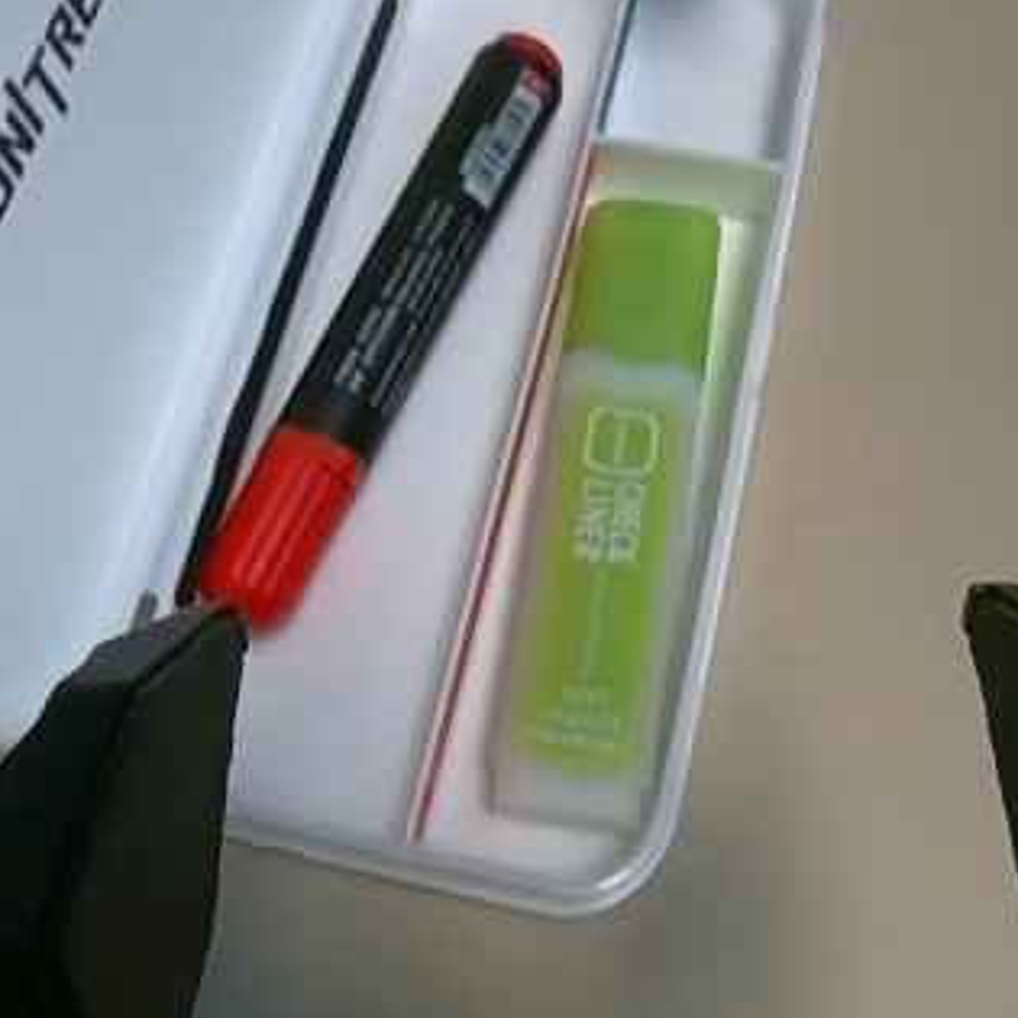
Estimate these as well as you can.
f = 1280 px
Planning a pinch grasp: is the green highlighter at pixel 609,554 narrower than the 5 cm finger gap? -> yes
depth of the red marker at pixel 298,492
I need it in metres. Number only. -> 0.209
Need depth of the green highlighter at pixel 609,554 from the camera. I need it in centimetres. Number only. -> 20.6
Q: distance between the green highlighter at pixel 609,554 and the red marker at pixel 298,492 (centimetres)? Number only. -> 5.2
